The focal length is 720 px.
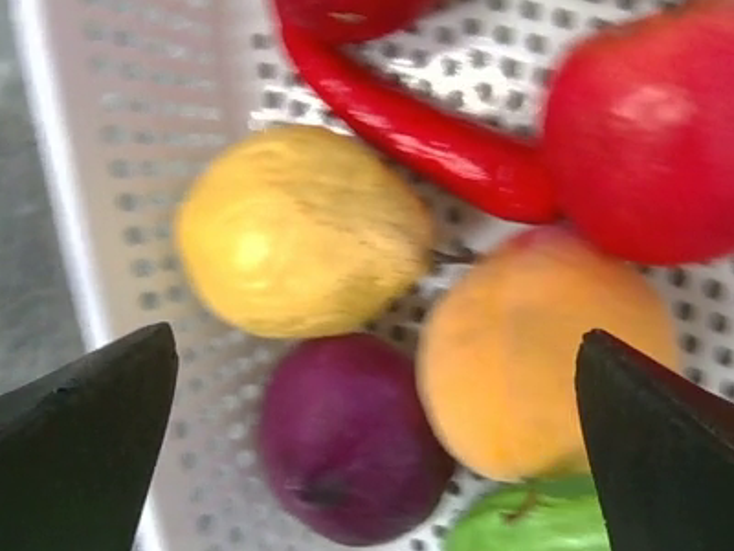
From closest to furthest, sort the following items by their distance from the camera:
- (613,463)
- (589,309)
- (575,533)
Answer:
1. (613,463)
2. (589,309)
3. (575,533)

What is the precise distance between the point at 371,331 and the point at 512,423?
10.3 cm

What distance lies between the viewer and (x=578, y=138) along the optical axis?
186 mm

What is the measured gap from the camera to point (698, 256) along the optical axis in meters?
0.187

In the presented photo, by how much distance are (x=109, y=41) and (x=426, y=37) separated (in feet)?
0.367

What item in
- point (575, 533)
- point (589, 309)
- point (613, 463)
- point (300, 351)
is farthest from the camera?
point (300, 351)

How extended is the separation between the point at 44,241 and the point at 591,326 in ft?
0.893

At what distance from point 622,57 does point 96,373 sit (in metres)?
0.141

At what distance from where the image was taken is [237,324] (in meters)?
0.242

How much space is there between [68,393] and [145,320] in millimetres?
145

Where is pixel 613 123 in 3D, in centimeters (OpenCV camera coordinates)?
(6.2, -3.8, 17.8)

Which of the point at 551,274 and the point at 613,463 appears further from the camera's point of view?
the point at 551,274

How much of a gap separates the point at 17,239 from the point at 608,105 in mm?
299

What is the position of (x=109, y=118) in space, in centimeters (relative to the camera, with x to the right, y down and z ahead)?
(-8.7, -5.3, 24.5)

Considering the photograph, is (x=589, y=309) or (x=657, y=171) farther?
(x=589, y=309)

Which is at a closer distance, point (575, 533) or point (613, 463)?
point (613, 463)

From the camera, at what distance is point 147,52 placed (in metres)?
0.262

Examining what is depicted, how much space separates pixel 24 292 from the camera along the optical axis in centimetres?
36.6

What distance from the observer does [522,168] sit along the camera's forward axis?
0.754 ft

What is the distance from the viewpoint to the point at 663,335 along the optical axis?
0.681 ft

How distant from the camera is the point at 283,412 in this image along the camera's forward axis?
25.1 cm

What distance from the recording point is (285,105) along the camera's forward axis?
29.0 cm

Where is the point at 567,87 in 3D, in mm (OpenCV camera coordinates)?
(53, -50, 188)
